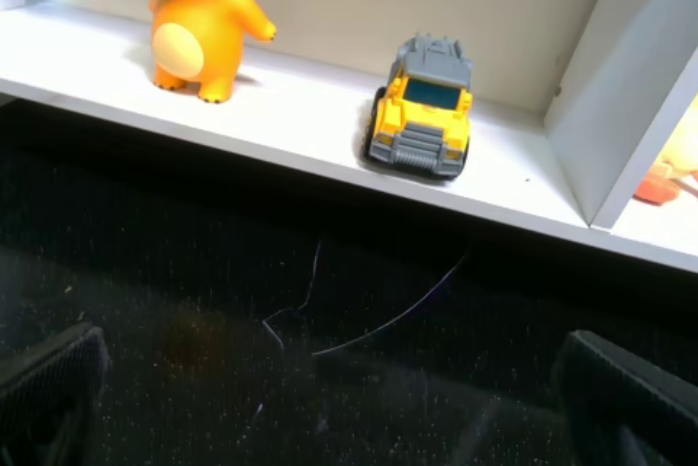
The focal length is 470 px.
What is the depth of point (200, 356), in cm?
27.4
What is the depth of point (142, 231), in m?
0.36
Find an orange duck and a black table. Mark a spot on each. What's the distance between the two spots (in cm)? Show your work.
Orange duck: pixel (196, 19), depth ≈ 30.9 cm
Black table: pixel (140, 273), depth ≈ 32.2 cm
Gap across the image ≈ 17.4 cm
Depth gap = 32.2 - 30.9 = 1.3 cm
Distance = √(gap across the image² + depth gap²) = √(17.4² + 1.3²) = 17.4 cm
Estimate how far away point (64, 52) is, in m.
0.39
